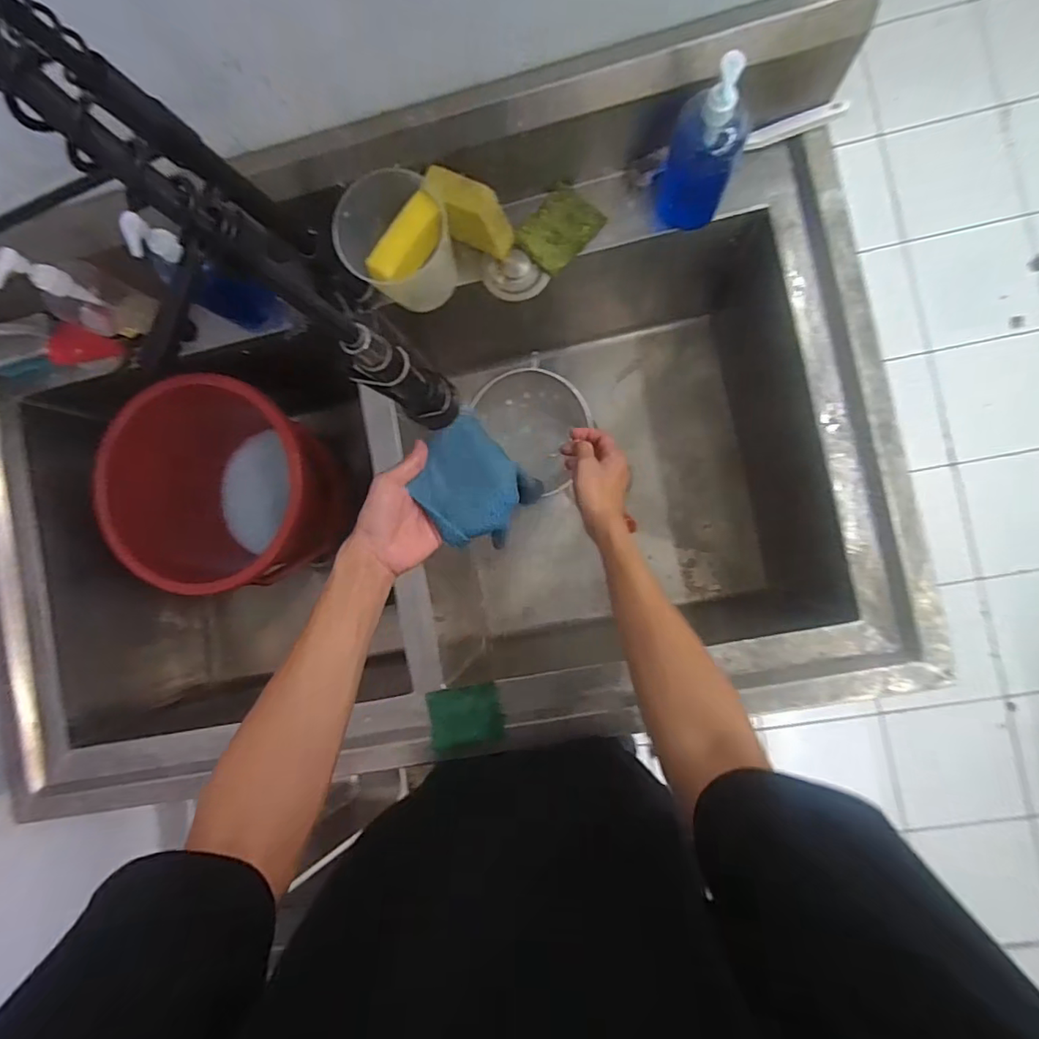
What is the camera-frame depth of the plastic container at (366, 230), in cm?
61.1
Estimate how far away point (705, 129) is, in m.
0.514
